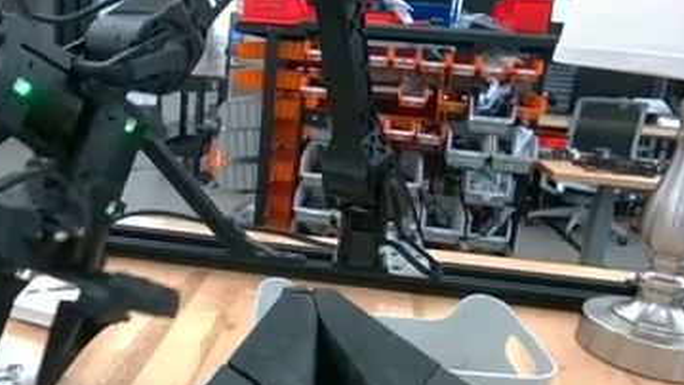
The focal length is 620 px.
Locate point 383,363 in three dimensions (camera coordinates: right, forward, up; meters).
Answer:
(0.005, 0.076, -0.021)

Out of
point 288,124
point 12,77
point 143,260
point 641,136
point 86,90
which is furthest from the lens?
point 641,136

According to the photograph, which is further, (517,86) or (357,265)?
(517,86)

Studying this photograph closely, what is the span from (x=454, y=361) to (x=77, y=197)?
0.316 metres

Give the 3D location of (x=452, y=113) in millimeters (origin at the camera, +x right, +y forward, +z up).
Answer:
(365, 2198, 268)

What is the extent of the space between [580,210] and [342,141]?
10.720ft

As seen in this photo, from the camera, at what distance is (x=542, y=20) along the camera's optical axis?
216.0 cm

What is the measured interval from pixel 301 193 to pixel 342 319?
2257mm

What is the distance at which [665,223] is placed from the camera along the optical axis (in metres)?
0.600

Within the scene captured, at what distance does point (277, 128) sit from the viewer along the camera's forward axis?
8.024 ft

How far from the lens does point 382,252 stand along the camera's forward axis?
29.44 inches

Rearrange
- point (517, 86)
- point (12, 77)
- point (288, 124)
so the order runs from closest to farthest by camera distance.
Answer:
point (12, 77), point (517, 86), point (288, 124)

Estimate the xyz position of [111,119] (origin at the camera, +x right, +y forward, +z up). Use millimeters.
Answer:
(-145, 375, 46)

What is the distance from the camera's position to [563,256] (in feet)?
10.623

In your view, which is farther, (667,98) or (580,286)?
(667,98)

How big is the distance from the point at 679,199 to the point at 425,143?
5.337 feet

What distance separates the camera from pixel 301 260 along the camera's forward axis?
29.23 inches

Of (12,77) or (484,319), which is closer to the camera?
(12,77)

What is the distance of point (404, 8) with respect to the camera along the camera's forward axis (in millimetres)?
2355

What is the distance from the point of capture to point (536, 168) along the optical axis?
2.235 meters

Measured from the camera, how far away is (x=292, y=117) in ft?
7.872

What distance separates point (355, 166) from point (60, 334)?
0.390 metres

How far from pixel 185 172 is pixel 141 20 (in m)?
0.340
